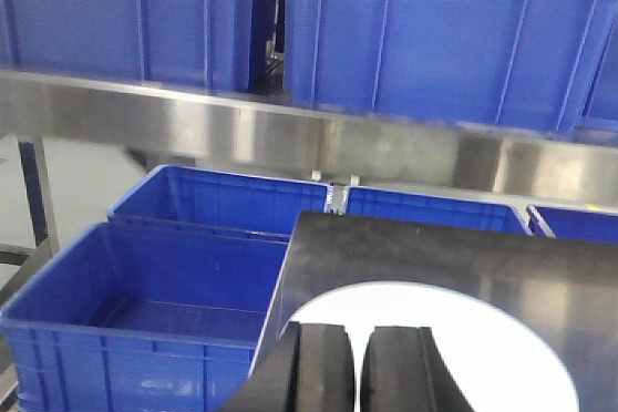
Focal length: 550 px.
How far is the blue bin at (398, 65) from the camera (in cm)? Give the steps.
Physical span: about 29.4 cm
Endpoints: (286, 65), (596, 65)
Span in pixels = 596 - 286 = 310 px
Depth = focal length * physical span / span in pixels = 550 * 29.4 / 310 = 52.2 cm
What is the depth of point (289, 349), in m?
0.11
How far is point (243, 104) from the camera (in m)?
0.54
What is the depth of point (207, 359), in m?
0.77
